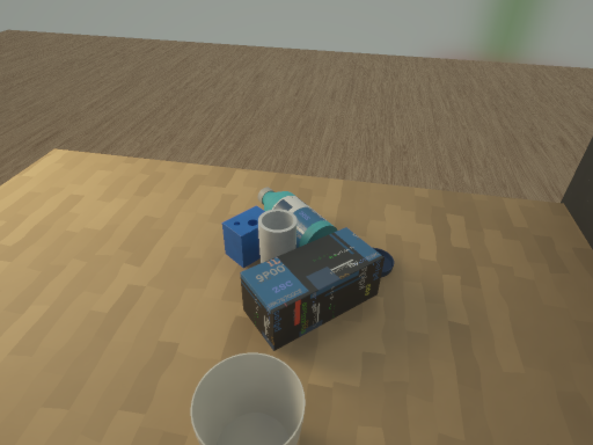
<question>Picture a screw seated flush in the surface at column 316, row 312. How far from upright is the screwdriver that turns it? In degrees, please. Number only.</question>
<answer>90</answer>
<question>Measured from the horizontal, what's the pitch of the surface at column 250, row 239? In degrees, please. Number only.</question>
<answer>89</answer>
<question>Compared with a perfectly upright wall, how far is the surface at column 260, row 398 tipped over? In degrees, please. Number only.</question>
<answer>9</answer>
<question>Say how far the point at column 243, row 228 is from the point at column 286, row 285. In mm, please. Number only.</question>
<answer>138</answer>
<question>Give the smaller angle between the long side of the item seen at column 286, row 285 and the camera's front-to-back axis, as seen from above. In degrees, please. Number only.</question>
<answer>55</answer>
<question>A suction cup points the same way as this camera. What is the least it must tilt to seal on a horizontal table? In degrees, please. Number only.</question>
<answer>53</answer>
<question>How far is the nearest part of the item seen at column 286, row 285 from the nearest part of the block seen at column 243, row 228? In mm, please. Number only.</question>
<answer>72</answer>
